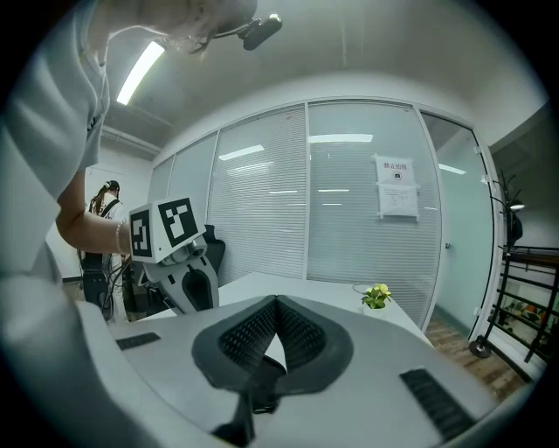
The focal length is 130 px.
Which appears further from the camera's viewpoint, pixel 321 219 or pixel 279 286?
pixel 321 219

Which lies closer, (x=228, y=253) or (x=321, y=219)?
(x=321, y=219)

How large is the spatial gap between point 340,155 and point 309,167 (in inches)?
10.19

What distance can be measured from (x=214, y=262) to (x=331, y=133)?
1497 mm

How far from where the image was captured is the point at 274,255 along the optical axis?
1034mm

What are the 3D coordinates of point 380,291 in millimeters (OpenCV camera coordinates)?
(390, 249, 408)

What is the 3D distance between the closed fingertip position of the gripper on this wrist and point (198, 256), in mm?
139

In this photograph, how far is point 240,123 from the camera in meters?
1.250

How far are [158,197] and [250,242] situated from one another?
2.163m

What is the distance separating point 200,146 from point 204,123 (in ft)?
1.416

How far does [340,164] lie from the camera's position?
35.01 inches

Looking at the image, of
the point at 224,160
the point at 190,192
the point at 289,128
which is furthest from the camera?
the point at 190,192

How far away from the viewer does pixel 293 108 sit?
3.410 feet

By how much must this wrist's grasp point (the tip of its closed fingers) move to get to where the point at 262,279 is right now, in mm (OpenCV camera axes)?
(-118, 328, 817)

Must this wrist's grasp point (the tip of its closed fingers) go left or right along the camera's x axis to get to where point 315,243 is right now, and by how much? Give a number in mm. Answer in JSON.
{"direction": "right", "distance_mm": 270}

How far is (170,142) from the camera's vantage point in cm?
187.8

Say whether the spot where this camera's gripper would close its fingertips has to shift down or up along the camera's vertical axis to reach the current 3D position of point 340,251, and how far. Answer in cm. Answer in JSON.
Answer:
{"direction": "down", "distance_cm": 11.7}

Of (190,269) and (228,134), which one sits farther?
(228,134)

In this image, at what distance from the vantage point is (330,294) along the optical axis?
0.691 meters

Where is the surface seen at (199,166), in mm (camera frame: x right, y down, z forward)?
(-1015, -770, 1439)

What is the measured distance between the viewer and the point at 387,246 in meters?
0.759

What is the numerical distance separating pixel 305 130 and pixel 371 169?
640mm

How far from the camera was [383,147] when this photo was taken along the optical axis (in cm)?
76.7

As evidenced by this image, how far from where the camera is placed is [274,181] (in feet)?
3.484

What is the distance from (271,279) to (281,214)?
0.497 meters

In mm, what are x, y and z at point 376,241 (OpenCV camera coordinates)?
(664, 100, 790)

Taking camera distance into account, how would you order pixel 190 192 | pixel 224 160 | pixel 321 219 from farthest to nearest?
1. pixel 190 192
2. pixel 224 160
3. pixel 321 219
